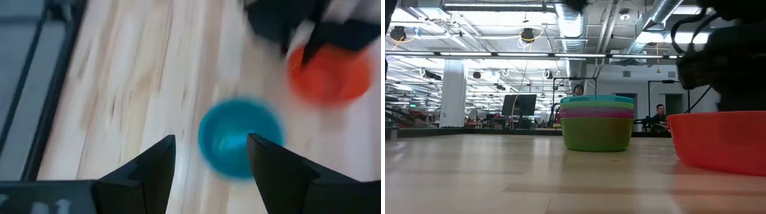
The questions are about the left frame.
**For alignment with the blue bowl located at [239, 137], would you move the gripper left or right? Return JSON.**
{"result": "right"}

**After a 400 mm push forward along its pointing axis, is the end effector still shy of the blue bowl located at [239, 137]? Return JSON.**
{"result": false}

